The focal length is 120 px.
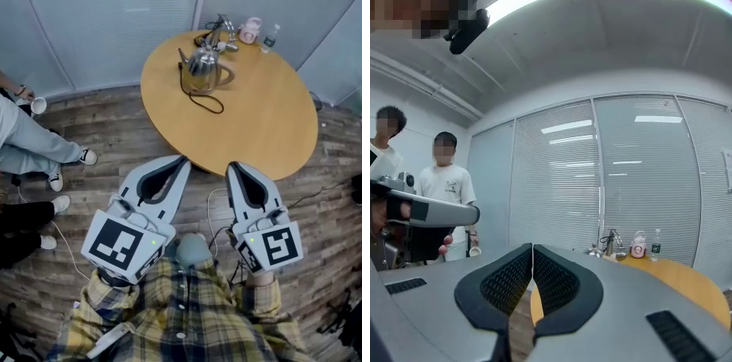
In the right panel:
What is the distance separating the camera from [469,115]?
5.824ft

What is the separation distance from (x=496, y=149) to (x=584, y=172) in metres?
1.270

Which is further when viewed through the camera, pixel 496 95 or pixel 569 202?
pixel 496 95

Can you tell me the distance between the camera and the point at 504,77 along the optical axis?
193.7 cm

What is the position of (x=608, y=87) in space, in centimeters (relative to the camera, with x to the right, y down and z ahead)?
(74.8, -116.0, 124.2)

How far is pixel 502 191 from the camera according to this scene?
148.5cm

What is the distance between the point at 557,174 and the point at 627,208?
76.1 centimetres

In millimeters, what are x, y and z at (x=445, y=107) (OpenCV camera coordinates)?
(-1945, -1460, 1559)

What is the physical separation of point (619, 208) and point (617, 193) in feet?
0.482

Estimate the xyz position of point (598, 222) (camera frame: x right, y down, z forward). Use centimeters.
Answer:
(46.2, 39.0, 109.6)

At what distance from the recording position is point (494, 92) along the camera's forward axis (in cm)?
198.0

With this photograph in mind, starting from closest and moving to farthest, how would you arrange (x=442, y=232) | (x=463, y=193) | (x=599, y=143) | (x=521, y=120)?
(x=442, y=232), (x=463, y=193), (x=599, y=143), (x=521, y=120)

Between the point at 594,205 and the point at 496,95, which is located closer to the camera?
the point at 594,205

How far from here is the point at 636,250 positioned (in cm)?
72.4

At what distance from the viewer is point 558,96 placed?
144.4cm

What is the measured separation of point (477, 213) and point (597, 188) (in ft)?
3.788

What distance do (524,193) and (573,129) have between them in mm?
934

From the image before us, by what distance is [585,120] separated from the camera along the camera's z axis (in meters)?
1.290

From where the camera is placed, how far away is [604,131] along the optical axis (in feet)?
3.949

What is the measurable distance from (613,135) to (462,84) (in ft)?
9.618

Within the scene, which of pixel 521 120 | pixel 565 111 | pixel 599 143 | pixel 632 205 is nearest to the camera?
pixel 632 205

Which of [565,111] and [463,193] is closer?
[463,193]

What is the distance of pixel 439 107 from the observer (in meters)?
1.446
